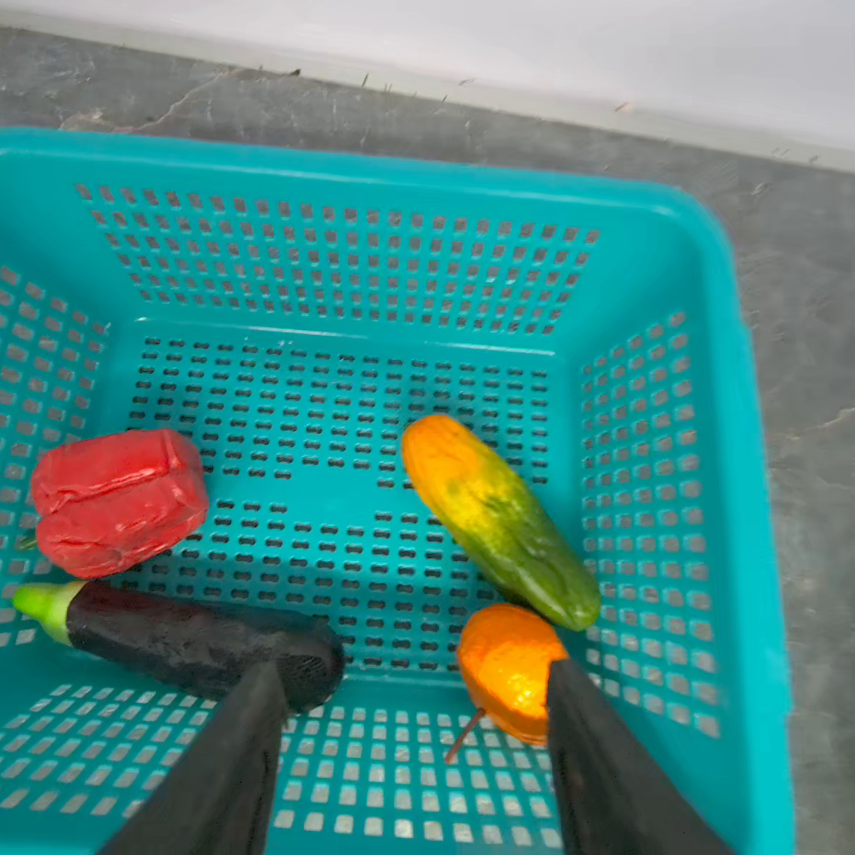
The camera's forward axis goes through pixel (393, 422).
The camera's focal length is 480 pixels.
To reach the red pepper, what x, y, z offset in inches should be added to the fingertip position? Axes are the camera's: x forward, y left, z up.
(5.1, 5.2, 0.6)

